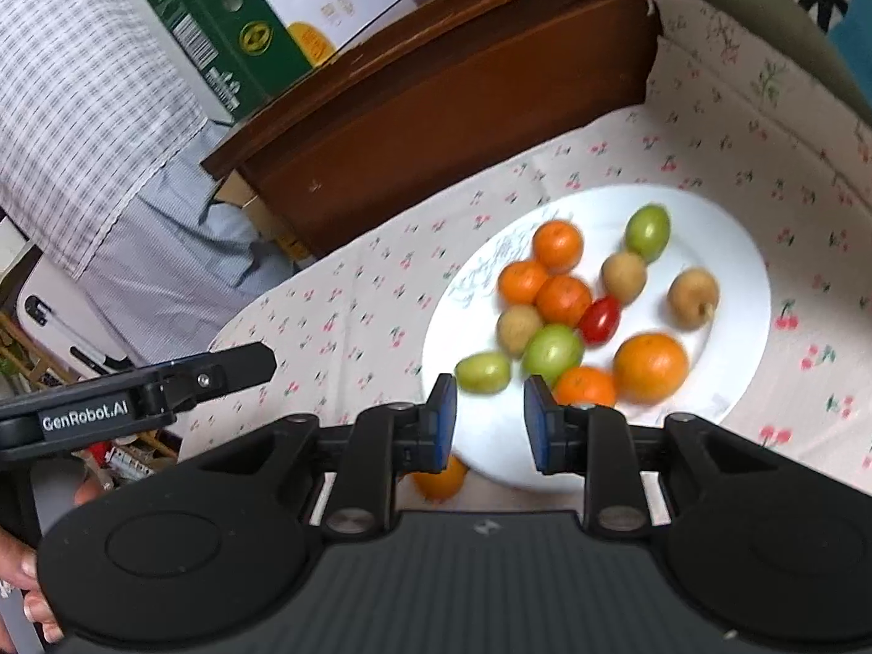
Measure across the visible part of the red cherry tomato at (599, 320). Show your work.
True size ≈ 2.8 cm
Edges: (588, 344), (612, 297)
Apparent size = √((612 - 588)² + (344 - 297)²) = 53 px
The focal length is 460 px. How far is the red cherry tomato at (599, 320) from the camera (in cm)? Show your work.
Depth = focal length · true size / apparent size = 460 · 2.8 / 53 = 24.3 cm
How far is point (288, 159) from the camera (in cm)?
42.1
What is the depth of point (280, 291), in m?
0.471
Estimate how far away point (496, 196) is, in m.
0.392
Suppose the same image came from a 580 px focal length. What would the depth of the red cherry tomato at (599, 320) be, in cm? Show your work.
Depth = focal length · true size / apparent size = 580 · 2.8 / 53 = 30.6 cm
